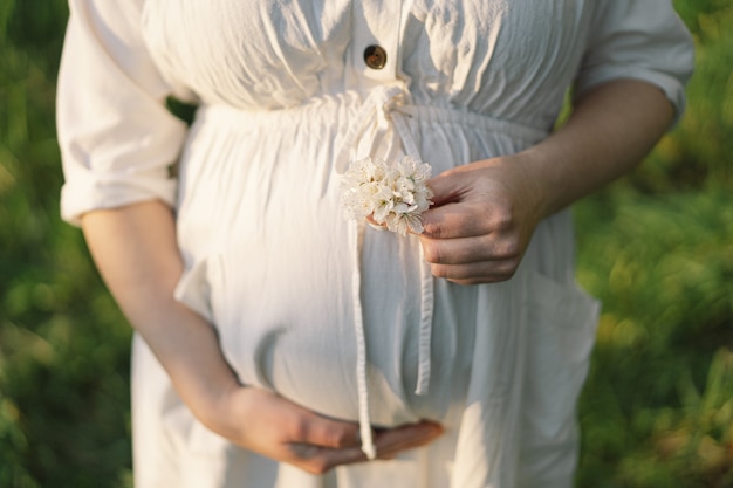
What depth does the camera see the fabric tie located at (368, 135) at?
~924 millimetres
